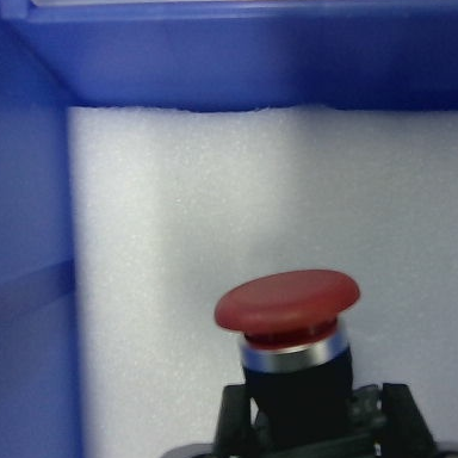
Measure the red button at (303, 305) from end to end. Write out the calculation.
Physical span ≈ 4.0 cm
Edge pixels: (217, 323), (359, 294)
Span in pixels = √((359 - 217)² + (323 - 294)²) = 145 px
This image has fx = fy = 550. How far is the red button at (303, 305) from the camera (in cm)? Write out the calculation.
Distance from the camera = focal length · physical span / span in pixels = 550 · 4.0 / 145 = 15.2 cm
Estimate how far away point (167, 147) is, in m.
0.189
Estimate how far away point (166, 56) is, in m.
0.165
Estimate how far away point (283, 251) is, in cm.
19.1
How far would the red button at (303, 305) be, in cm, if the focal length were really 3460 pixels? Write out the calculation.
Distance from the camera = focal length · physical span / span in pixels = 3460 · 4.0 / 145 = 95.4 cm
